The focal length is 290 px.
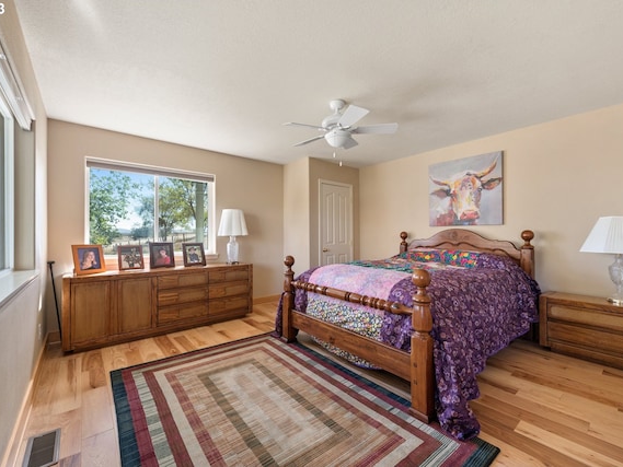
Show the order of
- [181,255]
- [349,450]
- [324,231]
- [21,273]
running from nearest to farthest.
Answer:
[349,450]
[21,273]
[181,255]
[324,231]

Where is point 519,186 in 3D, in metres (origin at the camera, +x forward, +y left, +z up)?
(3.44, -2.45, 0.56)

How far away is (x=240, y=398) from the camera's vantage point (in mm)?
2029

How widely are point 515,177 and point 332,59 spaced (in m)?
2.75

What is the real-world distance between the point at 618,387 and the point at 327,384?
2.20 meters

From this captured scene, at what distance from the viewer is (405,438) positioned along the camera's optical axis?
1.66 meters

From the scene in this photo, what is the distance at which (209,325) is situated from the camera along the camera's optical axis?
3613mm

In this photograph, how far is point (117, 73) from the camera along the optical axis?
2.17 m

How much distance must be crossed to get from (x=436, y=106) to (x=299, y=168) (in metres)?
2.35

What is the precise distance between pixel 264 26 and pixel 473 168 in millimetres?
3189

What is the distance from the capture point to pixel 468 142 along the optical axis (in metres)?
3.86

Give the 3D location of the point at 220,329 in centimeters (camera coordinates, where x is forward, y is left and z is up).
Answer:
(344, 110, -117)

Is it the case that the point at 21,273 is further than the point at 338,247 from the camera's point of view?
No

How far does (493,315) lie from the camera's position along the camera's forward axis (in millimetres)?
2403

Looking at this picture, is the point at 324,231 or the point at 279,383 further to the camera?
the point at 324,231

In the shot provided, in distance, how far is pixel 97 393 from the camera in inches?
82.1

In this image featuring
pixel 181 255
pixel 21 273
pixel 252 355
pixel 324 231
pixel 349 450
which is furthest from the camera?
pixel 324 231

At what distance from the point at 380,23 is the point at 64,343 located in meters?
3.72

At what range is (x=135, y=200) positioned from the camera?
361 cm

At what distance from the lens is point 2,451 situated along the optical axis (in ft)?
4.29

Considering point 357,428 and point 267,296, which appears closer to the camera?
point 357,428

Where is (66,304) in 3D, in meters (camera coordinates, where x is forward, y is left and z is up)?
(2.69, 2.35, -0.68)

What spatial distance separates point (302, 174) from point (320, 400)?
335 centimetres
